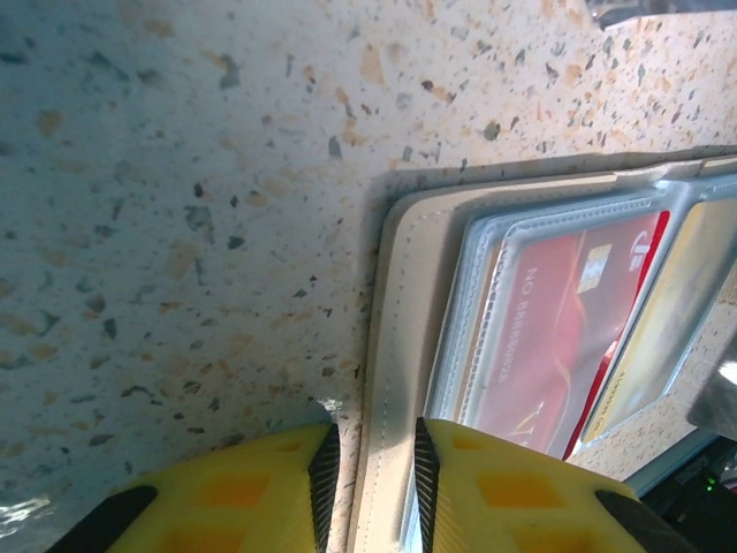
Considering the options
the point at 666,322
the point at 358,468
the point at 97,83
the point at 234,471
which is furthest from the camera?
the point at 666,322

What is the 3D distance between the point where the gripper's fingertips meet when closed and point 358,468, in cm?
1.0

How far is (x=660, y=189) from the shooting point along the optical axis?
10.4cm

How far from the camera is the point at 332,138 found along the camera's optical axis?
0.06 m

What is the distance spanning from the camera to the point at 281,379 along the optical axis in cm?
7.7

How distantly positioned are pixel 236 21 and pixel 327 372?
2.26 inches

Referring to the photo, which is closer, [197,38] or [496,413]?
[197,38]

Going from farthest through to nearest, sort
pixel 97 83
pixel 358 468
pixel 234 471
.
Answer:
pixel 358 468 → pixel 234 471 → pixel 97 83

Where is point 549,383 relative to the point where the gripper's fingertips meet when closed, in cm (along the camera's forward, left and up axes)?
(1.6, -4.3, 0.8)

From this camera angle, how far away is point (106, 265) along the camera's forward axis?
54 mm

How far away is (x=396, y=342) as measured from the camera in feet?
0.27

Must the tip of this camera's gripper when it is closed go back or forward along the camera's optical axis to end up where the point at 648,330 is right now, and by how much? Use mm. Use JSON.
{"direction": "forward", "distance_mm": 40}

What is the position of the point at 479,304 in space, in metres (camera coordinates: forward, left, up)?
(0.081, -0.020, -0.005)

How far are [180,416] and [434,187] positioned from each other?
0.06 metres

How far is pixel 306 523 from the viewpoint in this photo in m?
0.06

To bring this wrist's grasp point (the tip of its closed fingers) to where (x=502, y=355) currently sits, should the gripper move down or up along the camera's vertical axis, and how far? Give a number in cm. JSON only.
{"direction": "up", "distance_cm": 1.8}

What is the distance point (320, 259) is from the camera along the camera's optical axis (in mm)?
70

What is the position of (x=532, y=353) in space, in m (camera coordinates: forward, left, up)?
(0.097, -0.036, -0.017)

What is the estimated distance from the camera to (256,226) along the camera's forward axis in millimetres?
62

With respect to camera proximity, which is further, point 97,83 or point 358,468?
point 358,468

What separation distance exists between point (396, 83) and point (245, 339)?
1.74 inches

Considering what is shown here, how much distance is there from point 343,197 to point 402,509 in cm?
8.0

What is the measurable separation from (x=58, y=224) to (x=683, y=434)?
35.0 centimetres

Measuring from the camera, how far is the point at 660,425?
0.24 metres

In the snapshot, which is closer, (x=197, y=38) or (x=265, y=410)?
(x=197, y=38)

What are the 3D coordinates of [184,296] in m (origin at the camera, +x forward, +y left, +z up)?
(0.061, 0.025, -0.003)
